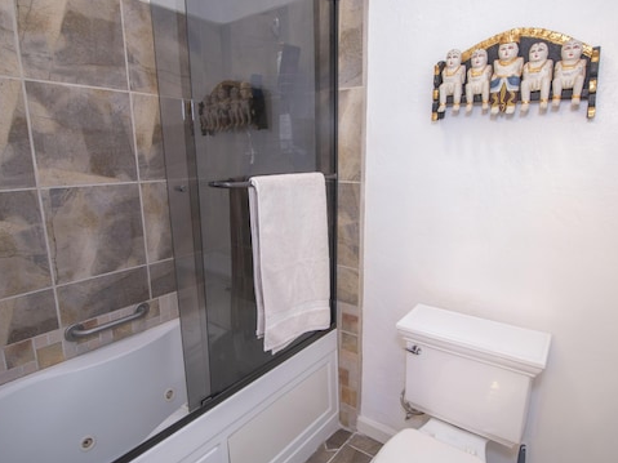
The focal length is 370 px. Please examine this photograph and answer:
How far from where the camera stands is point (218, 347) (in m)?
1.36

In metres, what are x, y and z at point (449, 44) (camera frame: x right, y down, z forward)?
(0.50, -0.66, 1.32)

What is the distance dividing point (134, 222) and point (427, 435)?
1.38m

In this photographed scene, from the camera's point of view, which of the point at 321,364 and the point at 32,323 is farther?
the point at 321,364

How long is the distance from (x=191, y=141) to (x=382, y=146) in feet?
2.48

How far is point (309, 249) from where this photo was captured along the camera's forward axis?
1.45 m

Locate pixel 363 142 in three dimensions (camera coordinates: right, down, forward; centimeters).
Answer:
(23, -38, 159)

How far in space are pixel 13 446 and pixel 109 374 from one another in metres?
0.34

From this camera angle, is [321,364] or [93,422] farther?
[321,364]

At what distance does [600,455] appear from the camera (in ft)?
4.16

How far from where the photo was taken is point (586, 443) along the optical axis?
1.29 m

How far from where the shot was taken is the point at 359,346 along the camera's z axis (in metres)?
1.80

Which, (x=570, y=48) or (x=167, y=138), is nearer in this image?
(x=570, y=48)

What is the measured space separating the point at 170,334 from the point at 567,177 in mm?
1643

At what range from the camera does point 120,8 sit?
139 cm

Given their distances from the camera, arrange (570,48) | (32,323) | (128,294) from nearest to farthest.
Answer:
(570,48) < (32,323) < (128,294)

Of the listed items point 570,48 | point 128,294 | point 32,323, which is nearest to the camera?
point 570,48

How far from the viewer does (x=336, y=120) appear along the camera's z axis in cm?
163

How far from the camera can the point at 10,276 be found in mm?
1250

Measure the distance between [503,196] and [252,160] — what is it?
0.91 m

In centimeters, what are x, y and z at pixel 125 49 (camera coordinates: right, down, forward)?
(-69, -68, 143)

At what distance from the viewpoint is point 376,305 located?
1.71 meters

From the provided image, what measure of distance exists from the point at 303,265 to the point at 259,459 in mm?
810
